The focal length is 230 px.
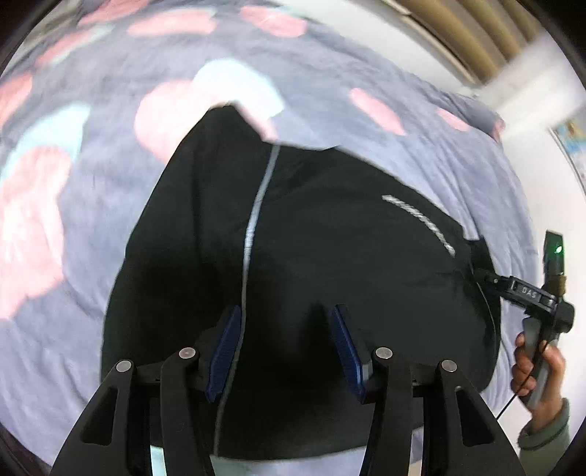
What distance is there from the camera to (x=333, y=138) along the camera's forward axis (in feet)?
1.025

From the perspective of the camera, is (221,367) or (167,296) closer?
(221,367)

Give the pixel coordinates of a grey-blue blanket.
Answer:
(91, 238)

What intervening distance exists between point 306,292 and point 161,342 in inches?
3.67

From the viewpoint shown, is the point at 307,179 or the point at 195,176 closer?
the point at 195,176

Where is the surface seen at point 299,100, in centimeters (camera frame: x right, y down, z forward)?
(1.5, -24.4, 31.5)

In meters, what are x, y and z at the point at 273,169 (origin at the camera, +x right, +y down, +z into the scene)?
(-0.014, -0.065, 0.179)

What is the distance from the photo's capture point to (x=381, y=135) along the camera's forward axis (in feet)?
1.226

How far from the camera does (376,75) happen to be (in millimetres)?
460

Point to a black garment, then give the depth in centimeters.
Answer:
[329,256], 15.8 centimeters

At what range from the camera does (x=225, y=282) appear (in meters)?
0.132

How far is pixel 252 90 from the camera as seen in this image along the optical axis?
0.935ft

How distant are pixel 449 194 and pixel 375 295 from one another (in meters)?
0.415

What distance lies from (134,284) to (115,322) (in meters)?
0.027

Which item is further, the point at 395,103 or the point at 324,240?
the point at 395,103

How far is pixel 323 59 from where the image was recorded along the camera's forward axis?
0.401 m

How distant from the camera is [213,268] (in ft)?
0.437

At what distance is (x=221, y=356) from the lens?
77 millimetres

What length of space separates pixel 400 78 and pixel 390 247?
685 mm
